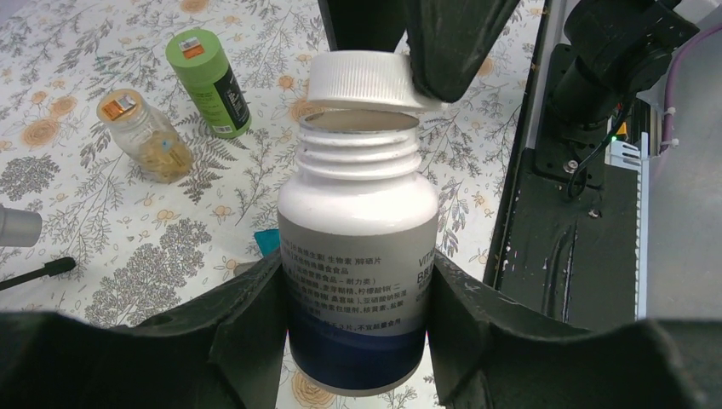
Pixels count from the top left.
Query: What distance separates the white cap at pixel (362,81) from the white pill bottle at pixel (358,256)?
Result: 4.3 centimeters.
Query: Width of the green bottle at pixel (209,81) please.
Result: 4.7 centimeters.
